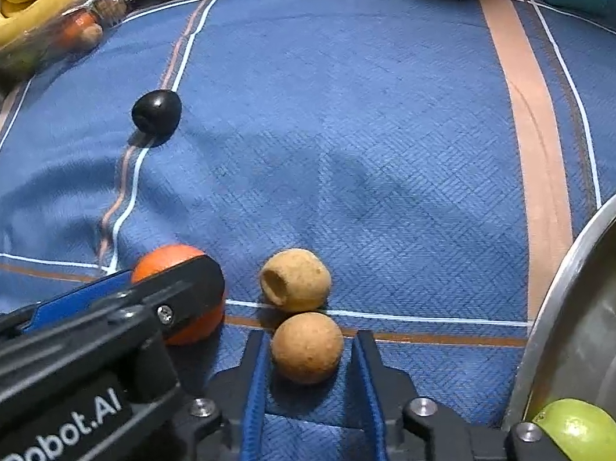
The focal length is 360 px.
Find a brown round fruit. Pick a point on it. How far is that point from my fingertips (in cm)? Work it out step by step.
Where the fingertips would meet: at (309, 347), depth ~ 12.9 cm
Brown round fruit: at (306, 347), depth ~ 11.9 cm
Ahead = object depth - fingertip depth = 11.9 - 12.9 = -1.0 cm
Right of the fingertips ~ -0.1 cm
Down from the fingertips ~ -0.3 cm
Total distance = sqrt(ahead**2 + right**2 + down**2) = sqrt((-1.0)**2 + (-0.1)**2 + (-0.3)**2) = 1.0 cm
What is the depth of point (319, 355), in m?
0.119
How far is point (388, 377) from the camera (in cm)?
9.5
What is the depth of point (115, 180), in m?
0.179
